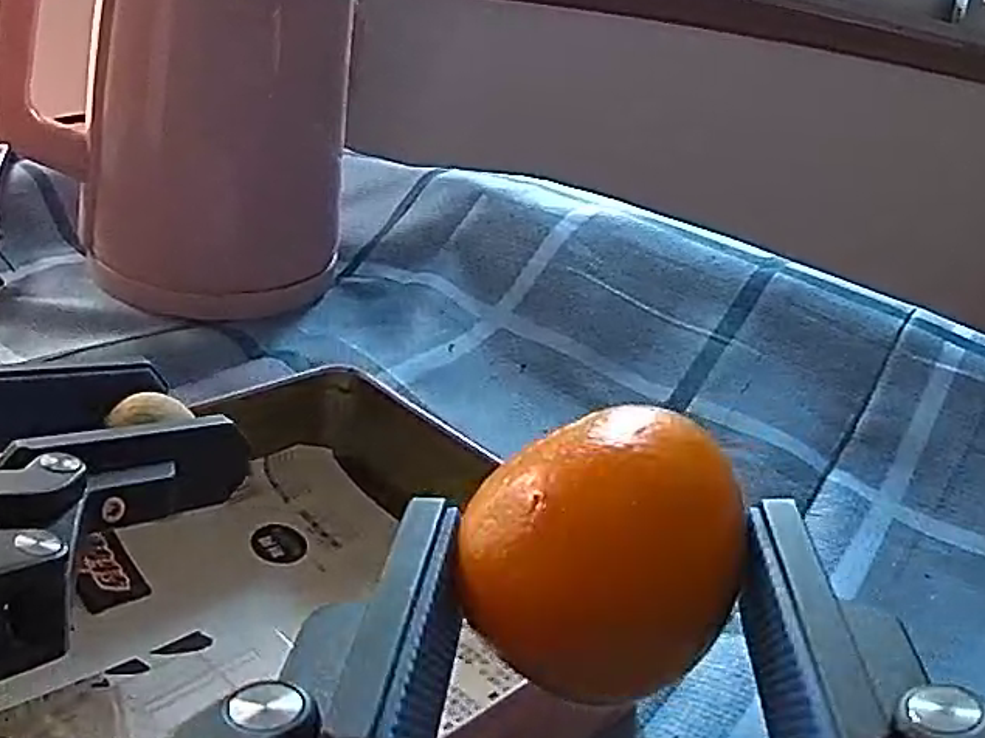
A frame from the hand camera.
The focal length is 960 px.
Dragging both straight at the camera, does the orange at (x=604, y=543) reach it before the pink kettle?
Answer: yes
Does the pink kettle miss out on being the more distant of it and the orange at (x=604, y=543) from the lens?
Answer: no
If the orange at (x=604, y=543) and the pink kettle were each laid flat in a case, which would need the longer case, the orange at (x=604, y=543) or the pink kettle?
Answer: the pink kettle
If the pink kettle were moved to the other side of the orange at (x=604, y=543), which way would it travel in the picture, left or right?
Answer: right
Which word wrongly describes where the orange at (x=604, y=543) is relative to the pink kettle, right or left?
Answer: left
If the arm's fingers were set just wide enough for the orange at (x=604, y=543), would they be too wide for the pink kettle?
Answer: no
